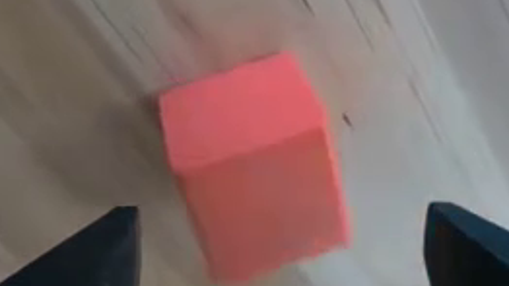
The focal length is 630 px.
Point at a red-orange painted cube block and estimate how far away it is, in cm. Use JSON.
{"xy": [249, 148], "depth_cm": 11.6}
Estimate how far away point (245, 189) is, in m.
0.120
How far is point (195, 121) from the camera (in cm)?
12.7
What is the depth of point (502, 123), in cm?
16.8
